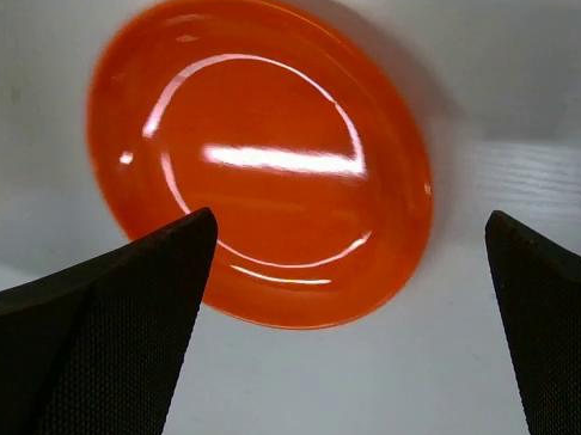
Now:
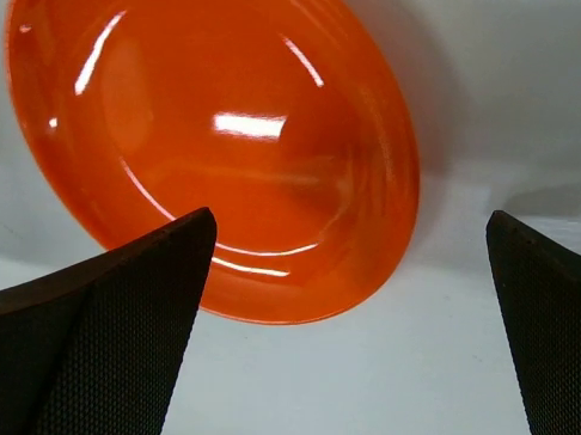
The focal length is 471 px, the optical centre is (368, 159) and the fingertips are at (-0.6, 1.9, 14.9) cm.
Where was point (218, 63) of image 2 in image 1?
[264, 108]
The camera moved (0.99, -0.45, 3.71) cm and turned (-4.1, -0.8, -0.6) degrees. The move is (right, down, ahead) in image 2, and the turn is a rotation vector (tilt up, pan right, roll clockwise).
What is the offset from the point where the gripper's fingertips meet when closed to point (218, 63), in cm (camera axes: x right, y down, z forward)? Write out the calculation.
Same point in image 1: (264, 108)
Lens distortion: small
Without the rotation = (264, 108) rotated by (4.1, 0.8, 0.6) degrees = (271, 73)
Parallax in x = 271 - 218 = 53 px
Pixels from centre = 271 - 368 = -97 px
Depth = (focal length · move right - pixels from centre · move ahead) / parallax = (471 · 0.99 - (-97) · 3.71) / 53 = (466.29 - (-359.87)) / 53 = 826.16 / 53 = 15.6 cm
Right of the camera = (x - centre x) · depth / focal length = (218 - 368) · 15.6 / 471 = -5.0 cm
Down from the camera = (y - centre y) · depth / focal length = (63 - 159) · 15.6 / 471 = -3.2 cm
Offset = (right, down, depth) - fingertips = (-5.0, -3.2, 15.6) - (-0.6, 1.9, 14.9) = (-4.4, -5.1, 0.7) cm
Would closing now pinch that exact spot? no
